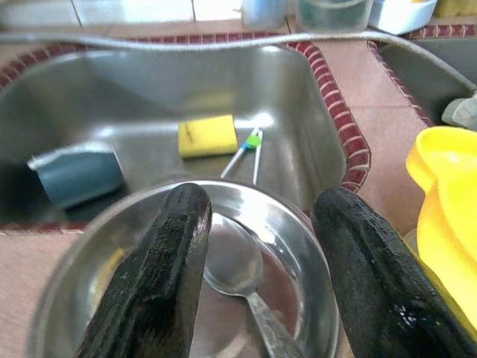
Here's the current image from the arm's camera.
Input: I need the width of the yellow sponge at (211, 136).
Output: About 92 mm.
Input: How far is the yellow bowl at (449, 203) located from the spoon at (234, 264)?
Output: About 113 mm.
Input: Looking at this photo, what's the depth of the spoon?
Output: About 178 mm.
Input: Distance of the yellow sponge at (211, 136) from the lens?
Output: About 486 mm.
